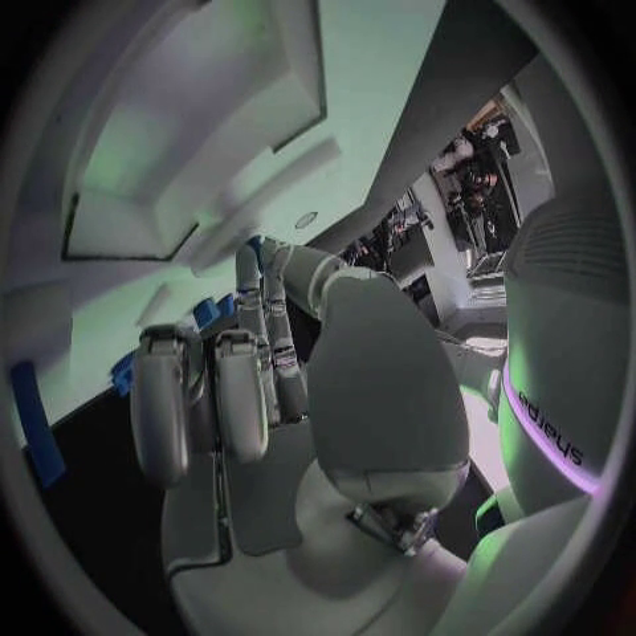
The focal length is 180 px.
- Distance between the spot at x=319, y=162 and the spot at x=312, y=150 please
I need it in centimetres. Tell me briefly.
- Around 0.9 cm, point to point.
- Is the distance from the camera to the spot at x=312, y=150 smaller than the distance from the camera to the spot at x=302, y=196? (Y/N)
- Y
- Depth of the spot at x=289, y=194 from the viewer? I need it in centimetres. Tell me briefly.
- It's roughly 9.5 cm from the lens.
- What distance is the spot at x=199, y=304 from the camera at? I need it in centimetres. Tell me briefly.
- I'd estimate 14.9 cm.
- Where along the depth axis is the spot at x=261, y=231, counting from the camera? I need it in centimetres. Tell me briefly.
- Roughly 11.6 cm from the viewpoint.
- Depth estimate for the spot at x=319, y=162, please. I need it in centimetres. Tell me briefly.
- The camera is 8.5 cm from the spot at x=319, y=162.
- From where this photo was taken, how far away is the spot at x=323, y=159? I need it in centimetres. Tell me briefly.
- The depth is 8.5 cm.
